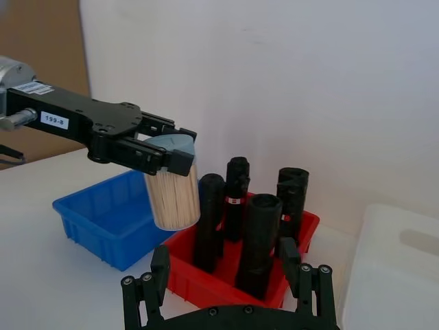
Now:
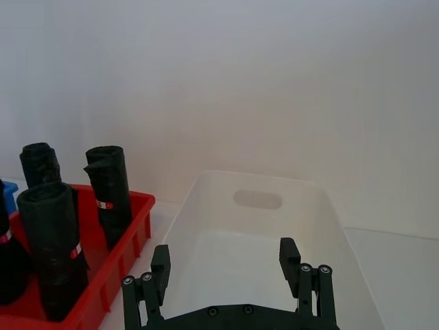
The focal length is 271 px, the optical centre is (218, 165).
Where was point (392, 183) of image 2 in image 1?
out of view
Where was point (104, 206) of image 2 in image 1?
[283, 218]
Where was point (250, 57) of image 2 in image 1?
out of view
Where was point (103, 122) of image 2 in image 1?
[275, 143]
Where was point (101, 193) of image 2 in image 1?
[284, 207]
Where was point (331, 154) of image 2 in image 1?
out of view
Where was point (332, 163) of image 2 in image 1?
out of view
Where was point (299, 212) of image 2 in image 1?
out of view
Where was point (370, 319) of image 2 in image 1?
out of view
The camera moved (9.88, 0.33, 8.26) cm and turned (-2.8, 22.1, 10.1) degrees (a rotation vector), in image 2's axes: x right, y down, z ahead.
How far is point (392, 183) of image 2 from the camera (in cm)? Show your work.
In image 1: out of view, so can't triangulate
Depth ≈ 46.3 cm
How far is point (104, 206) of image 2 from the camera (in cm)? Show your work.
In image 1: (283, 218)
Lens distortion: small
With the camera's turn undone = (283, 218) rotated by (2.8, -22.1, -10.1) degrees = (184, 201)
Parallax in x = 184 - 104 = 80 px
Pixels from centre = 184 - 218 = -34 px
Depth = (focal length * move right - pixels from centre * move ahead) / parallax = (271 * 9.88 - (-34) * 8.26) / 80 = (2677.48 - (-280.84)) / 80 = 2958.32 / 80 = 37.0 cm
